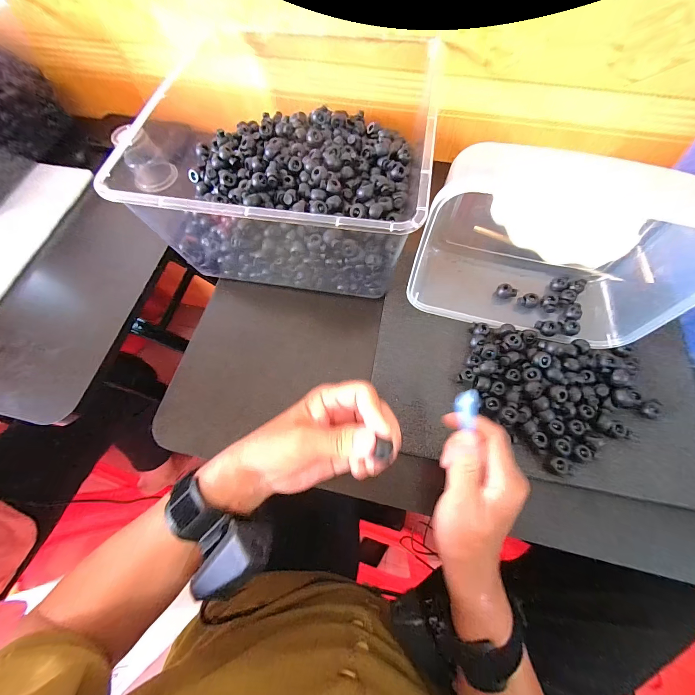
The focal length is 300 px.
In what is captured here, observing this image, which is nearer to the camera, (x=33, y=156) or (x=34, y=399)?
(x=34, y=399)

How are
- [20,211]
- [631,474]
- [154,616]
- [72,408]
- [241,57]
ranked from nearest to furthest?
[154,616], [631,474], [72,408], [241,57], [20,211]

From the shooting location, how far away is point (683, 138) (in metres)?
0.36

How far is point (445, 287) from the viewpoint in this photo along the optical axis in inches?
15.82

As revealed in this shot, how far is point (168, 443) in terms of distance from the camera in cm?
31.5

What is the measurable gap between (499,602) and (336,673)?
5.54 inches

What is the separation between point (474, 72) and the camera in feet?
1.23

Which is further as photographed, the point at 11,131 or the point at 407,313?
the point at 11,131

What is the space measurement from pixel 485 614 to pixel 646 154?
1.810 ft

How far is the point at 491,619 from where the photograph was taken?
0.762 ft

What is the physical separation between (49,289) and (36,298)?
0.060 feet

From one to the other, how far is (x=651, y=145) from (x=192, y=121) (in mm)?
855

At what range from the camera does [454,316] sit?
357 millimetres

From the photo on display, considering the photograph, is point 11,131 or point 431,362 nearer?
point 431,362

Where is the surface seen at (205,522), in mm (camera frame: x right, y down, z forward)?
(-111, 137, 238)

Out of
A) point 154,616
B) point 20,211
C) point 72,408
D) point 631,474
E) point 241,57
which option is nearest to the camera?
point 154,616

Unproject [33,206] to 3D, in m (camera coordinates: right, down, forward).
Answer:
(-0.506, -0.227, 0.488)

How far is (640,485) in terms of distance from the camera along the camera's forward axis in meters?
0.28

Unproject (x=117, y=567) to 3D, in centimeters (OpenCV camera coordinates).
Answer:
(-17.7, 17.0, 23.3)

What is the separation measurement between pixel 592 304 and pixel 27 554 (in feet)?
2.91

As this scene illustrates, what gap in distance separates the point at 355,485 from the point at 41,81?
0.76 m

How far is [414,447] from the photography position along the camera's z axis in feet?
1.00

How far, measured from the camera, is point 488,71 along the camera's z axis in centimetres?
37.4
